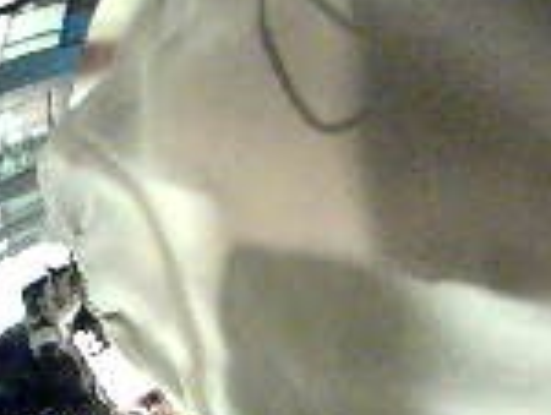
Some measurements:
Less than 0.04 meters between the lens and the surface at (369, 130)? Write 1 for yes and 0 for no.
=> 0
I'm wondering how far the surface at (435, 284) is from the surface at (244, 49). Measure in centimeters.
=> Estimated: 10.7 centimeters.
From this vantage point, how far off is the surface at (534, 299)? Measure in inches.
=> Roughly 1.8 inches.
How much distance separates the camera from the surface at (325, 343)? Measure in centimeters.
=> Somewhere near 10.7 centimeters.
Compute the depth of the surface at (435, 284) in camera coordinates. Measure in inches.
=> Somewhere near 2.6 inches.
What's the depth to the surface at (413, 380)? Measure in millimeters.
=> Somewhere near 77 millimeters.
